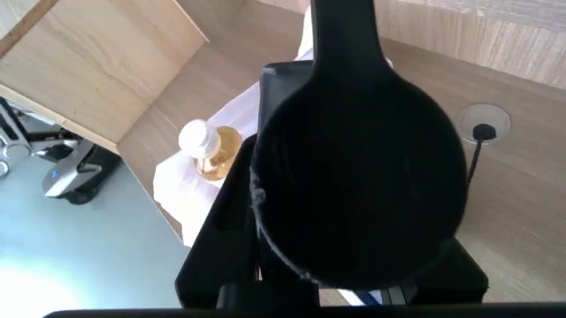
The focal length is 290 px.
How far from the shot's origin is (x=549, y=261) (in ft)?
0.937

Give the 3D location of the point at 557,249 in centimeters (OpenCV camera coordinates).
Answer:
(27.6, 9.3, 28.7)

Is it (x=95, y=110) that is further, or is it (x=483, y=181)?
(x=95, y=110)

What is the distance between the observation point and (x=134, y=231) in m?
1.471

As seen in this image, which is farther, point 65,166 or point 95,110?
point 65,166

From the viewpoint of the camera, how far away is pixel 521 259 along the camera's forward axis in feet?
0.968

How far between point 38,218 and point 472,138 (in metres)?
2.353

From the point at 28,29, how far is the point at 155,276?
113.1 centimetres

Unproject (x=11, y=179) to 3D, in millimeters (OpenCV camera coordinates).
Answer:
(-2090, 170, 2175)

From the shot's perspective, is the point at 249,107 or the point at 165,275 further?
the point at 165,275

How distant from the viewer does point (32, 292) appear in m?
1.537

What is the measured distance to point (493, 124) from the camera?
36.6 cm

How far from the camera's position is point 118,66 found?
1.944 feet

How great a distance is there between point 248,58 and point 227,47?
0.300ft

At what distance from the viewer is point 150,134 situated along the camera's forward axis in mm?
655

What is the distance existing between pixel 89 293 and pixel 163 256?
442 millimetres

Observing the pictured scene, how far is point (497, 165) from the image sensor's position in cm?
34.5
